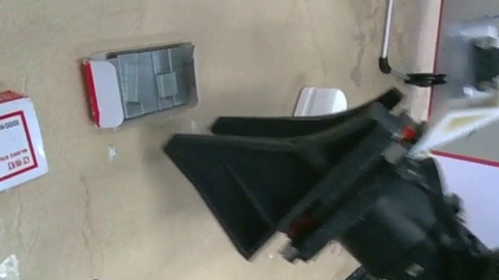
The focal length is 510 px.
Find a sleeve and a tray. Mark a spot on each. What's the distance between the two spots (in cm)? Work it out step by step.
Sleeve: at (104, 93), depth ≈ 26.3 cm
Tray: at (141, 83), depth ≈ 28.5 cm
Offset across the image ≈ 1.7 cm
Depth offset = 28.5 − 26.3 = 2.2 cm
Total distance = √(offset across the image² + depth offset²) = √(1.7² + 2.2²) = 2.8 cm
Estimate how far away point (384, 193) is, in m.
0.258
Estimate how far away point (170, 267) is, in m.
0.349
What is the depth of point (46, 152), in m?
0.254
